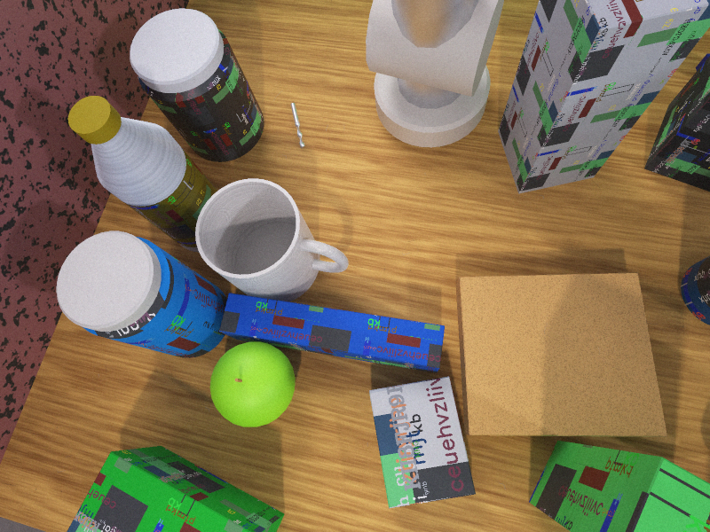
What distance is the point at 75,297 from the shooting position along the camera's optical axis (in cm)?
32.7

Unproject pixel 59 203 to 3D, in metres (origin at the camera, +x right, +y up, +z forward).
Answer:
(-0.283, 0.060, 0.460)

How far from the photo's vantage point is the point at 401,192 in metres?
0.488

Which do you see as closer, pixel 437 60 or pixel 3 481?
pixel 437 60

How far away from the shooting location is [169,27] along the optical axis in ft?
1.367

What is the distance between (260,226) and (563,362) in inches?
12.10

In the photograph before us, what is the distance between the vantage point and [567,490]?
32.8cm

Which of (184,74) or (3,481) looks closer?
(184,74)

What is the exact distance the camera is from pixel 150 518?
345mm

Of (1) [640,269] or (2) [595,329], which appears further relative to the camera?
(1) [640,269]

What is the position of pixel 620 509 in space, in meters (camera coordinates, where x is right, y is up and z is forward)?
(0.138, -0.127, 0.249)

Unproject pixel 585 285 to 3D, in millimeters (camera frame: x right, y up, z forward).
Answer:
(196, -16, 407)

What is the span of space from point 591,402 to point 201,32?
44.5cm

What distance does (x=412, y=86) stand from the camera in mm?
453

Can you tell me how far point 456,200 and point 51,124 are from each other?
385 millimetres

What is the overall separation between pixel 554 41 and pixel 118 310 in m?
0.349

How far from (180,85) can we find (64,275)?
0.597 feet

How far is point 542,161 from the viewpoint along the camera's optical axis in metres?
0.417

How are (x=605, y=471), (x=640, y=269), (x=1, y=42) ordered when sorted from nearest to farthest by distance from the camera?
(x=605, y=471) < (x=1, y=42) < (x=640, y=269)

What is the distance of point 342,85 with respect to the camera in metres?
0.536

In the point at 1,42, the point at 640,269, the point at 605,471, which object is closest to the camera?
the point at 605,471

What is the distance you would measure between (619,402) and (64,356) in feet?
1.661

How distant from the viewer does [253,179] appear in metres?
0.404
